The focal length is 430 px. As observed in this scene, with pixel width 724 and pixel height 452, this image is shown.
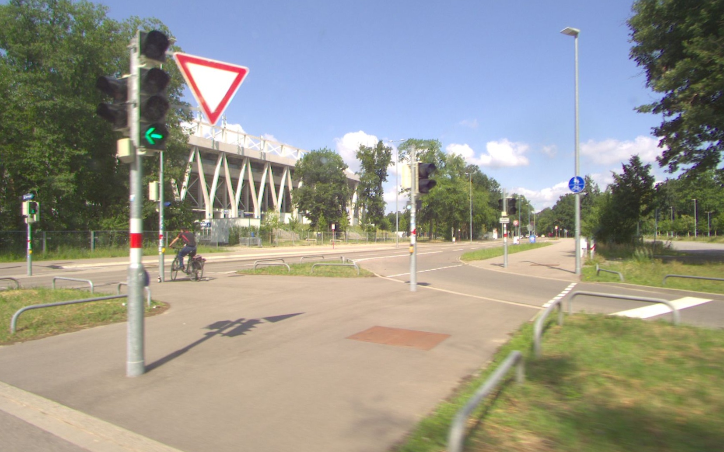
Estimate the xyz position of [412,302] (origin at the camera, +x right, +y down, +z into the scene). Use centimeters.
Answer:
(107, 154, 900)

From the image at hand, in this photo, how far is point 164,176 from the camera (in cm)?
1414

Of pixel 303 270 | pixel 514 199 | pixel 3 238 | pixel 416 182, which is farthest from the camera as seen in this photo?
pixel 3 238

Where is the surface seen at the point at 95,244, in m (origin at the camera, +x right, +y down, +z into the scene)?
(-23.30, 1.53, 37.42)

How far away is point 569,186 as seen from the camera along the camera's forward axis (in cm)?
1588

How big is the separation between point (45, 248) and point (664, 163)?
41258 millimetres

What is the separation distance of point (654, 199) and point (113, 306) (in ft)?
105

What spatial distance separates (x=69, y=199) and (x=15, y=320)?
35.9m

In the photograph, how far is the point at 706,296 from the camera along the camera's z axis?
10.00 metres

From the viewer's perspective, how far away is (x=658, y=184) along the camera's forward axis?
29.4 meters

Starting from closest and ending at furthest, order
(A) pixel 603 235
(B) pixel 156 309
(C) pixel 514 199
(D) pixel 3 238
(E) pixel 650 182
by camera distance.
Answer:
(B) pixel 156 309, (C) pixel 514 199, (E) pixel 650 182, (A) pixel 603 235, (D) pixel 3 238

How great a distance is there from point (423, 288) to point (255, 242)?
51.2 meters

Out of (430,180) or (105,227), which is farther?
(105,227)

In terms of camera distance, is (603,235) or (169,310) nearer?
(169,310)

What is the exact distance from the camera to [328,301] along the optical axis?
29.8 ft

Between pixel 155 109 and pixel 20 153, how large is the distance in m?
45.0

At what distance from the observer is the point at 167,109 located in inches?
175

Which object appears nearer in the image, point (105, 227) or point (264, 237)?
point (105, 227)

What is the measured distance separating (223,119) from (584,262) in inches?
804

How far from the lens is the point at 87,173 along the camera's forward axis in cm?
3906

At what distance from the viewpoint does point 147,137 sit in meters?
4.59

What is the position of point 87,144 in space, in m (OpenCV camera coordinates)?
(-24.89, -7.11, 38.89)

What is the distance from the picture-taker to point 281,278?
48.0 ft
